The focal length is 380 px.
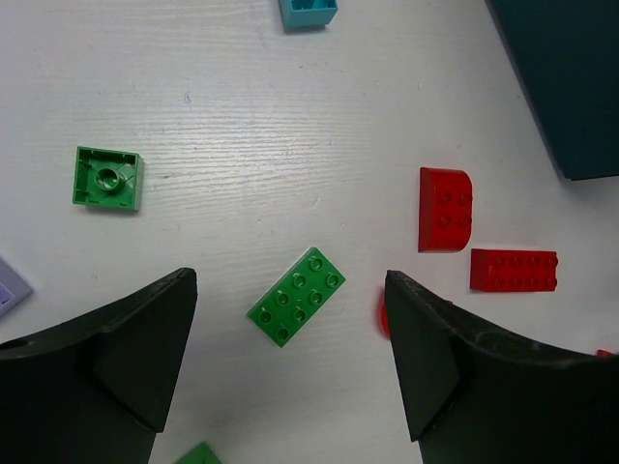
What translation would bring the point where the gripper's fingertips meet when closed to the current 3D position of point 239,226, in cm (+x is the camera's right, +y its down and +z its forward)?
(-3.6, -2.3, 10.1)

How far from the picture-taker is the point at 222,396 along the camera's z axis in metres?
0.25

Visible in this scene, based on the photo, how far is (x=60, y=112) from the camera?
8.78 inches

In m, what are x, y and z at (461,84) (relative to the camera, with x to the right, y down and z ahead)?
(0.123, -0.116, 0.290)

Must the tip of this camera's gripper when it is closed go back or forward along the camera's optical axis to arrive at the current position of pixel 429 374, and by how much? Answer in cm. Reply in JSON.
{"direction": "back", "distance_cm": 5.3}

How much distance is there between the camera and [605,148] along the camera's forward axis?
0.877 ft

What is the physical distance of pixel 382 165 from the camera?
275 millimetres

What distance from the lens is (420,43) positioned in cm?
28.1

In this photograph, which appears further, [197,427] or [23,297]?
[197,427]

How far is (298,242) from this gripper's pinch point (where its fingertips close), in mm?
112

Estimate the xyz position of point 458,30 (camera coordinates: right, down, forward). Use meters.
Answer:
(0.120, -0.158, 0.289)

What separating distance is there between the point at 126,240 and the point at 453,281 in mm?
234

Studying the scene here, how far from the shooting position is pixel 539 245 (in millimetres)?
311

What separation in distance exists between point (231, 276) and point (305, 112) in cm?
12.2

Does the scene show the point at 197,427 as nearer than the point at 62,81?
No

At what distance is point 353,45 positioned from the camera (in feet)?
0.88

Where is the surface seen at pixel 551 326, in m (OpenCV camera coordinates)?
(0.210, 0.076, 0.316)

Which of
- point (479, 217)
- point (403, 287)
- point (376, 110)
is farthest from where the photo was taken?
point (479, 217)

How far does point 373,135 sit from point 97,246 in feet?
0.65

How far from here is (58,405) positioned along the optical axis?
0.219 ft

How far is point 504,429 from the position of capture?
64 mm

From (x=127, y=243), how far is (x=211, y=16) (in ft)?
0.51

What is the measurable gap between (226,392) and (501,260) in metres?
0.22

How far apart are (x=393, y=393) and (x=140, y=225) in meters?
0.21

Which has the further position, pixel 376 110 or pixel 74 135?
pixel 376 110

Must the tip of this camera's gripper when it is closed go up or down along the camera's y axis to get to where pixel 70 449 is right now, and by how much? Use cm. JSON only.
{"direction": "down", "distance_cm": 2.5}

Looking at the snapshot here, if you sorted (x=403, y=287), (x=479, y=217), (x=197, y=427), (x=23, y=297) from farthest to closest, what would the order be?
(x=479, y=217) → (x=197, y=427) → (x=23, y=297) → (x=403, y=287)
